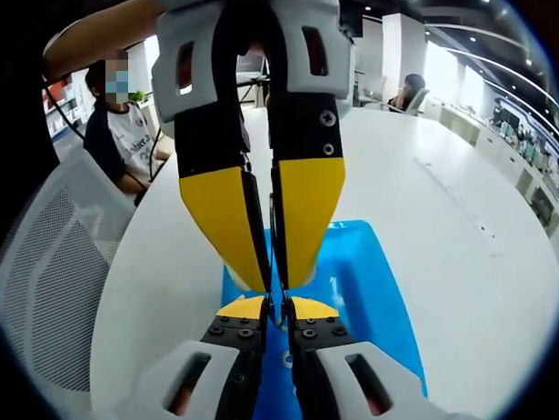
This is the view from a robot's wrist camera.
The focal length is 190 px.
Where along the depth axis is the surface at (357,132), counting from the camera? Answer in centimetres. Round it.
46 centimetres
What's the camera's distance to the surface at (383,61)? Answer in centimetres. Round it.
262 centimetres
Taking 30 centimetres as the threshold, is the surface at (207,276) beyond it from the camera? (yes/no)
no
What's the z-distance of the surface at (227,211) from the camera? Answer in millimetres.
57 millimetres
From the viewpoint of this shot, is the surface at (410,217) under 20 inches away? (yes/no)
yes
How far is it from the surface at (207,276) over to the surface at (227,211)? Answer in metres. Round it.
0.15 metres
